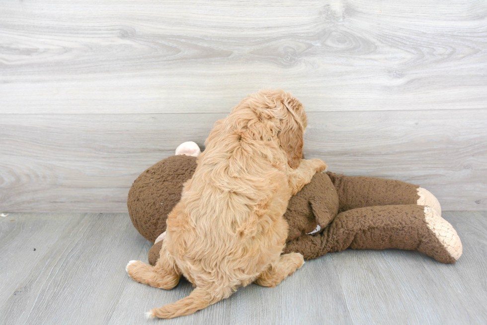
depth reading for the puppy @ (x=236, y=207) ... 0.730 meters.
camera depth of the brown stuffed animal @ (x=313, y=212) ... 0.863 meters.
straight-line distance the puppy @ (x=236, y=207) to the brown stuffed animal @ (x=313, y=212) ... 0.202 meters.
